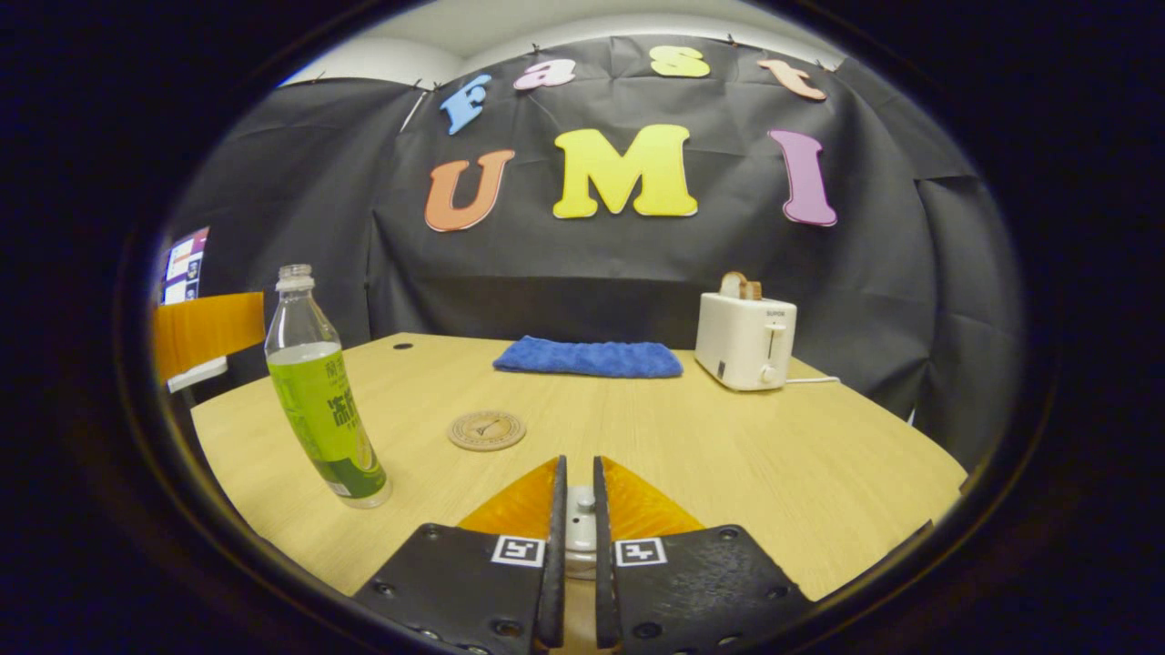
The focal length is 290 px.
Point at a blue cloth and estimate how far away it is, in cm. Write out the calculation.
Location: (612, 360)
Edges: (503, 353), (679, 362)
Size in pixels = √((679 - 503)² + (362 - 353)²) = 176 px
True size ≈ 35.5 cm
Distance = focal length · true size / size in pixels = 290 · 35.5 / 176 = 58.5 cm
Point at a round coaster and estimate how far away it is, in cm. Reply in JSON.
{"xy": [487, 430], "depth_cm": 30.7}
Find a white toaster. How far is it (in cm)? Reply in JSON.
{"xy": [746, 326], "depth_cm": 40.2}
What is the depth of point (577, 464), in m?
0.257
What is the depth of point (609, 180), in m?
0.628
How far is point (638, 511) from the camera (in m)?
0.087
